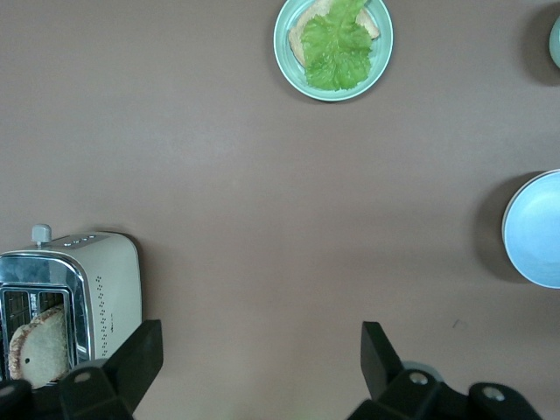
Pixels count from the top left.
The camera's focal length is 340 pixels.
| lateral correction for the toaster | left |
